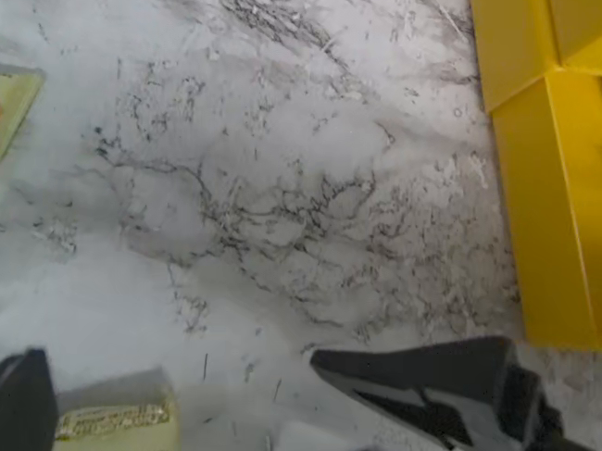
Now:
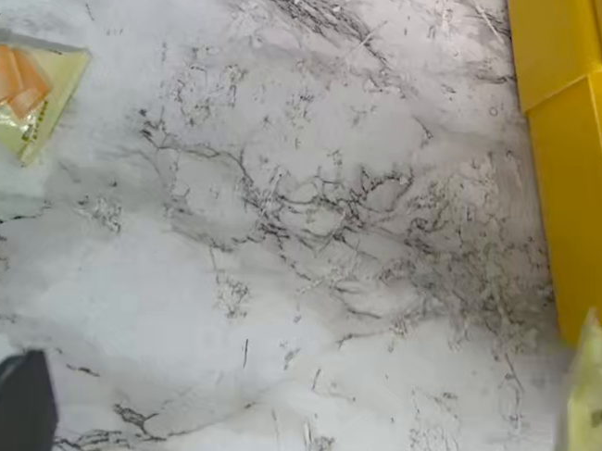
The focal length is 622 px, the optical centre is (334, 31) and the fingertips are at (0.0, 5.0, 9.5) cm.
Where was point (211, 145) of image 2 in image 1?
[169, 160]
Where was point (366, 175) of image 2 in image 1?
[327, 183]
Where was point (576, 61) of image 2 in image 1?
[534, 61]
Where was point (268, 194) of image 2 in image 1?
[227, 206]
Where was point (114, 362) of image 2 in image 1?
[71, 383]
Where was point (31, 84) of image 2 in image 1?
out of view
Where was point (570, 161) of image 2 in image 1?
[530, 161]
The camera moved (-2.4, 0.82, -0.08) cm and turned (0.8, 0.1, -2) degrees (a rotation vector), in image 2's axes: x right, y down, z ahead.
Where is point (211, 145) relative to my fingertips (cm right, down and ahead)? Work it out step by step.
In image 1: (169, 160)
Lens distortion: small
Without the rotation = (169, 160) rotated by (-0.8, -0.1, 2) degrees = (163, 163)
Disparity in x = 163 - 211 = -48 px
Pixels from centre = 163 - 334 = -171 px
Depth = (focal length · move right - pixels from centre · move ahead) / disparity = (622 · (-2.4) - (-171) · (-0.08)) / (-48) = (-1492.8 - 13.68) / (-48) = -1506.48 / (-48) = 31.4 cm
Right of the camera ≈ -6.2 cm
Down from the camera ≈ 5.4 cm
Offset = (right, down, depth) - fingertips = (-6.2, 5.4, 31.4) - (0.0, 5.0, 9.5) = (-6.2, 0.4, 21.9) cm
Would closing now pinch that exact spot? no
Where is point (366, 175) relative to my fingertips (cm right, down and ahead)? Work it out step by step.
In image 1: (327, 183)
Lens distortion: small
Without the rotation = (327, 183) rotated by (-0.8, -0.1, 2) degrees = (320, 192)
Disparity in x = 320 - 366 = -46 px
Pixels from centre = 320 - 334 = -14 px
Depth = (focal length · move right - pixels from centre · move ahead) / disparity = (622 · (-2.4) - (-14) · (-0.08)) / (-46) = (-1492.8 - 1.12) / (-46) = -1493.92 / (-46) = 32.5 cm
Right of the camera ≈ 1.6 cm
Down from the camera ≈ 7.0 cm
Offset = (right, down, depth) - fingertips = (1.6, 7.0, 32.5) - (0.0, 5.0, 9.5) = (1.6, 2.0, 23.0) cm
Would closing now pinch that exact spot? no
